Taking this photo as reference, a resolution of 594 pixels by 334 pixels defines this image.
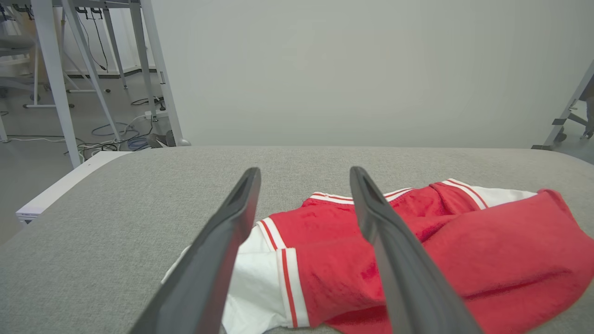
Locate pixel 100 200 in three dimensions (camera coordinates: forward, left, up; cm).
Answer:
(32.0, 28.5, -5.9)

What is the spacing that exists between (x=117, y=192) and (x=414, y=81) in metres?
0.713

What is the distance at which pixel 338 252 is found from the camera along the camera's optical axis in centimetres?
18.8

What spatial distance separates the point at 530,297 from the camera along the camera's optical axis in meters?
0.184

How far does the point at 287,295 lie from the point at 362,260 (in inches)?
2.65

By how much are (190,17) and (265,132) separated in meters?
0.359

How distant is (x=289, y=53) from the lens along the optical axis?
1.953ft

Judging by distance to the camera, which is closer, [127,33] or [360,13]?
[360,13]

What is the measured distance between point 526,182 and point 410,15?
1.440ft

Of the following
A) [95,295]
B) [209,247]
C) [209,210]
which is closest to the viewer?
[209,247]

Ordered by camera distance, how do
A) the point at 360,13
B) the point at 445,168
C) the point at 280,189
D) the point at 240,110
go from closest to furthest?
the point at 280,189, the point at 445,168, the point at 360,13, the point at 240,110

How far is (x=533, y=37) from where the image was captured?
542mm

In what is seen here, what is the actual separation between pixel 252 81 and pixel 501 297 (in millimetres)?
643

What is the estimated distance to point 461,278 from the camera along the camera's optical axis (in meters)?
0.181

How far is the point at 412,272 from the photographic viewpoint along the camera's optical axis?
6.0 centimetres

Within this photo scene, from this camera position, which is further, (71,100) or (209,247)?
(71,100)

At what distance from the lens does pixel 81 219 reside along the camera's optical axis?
286mm

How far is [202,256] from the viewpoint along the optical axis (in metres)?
0.064

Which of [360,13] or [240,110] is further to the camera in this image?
[240,110]

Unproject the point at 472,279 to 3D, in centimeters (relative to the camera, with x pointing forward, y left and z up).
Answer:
(18.1, -14.7, -10.0)

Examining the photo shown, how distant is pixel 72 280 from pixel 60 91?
974 millimetres

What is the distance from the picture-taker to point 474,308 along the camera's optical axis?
0.183m

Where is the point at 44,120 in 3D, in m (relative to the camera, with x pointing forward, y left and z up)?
(1.502, 1.769, 0.274)
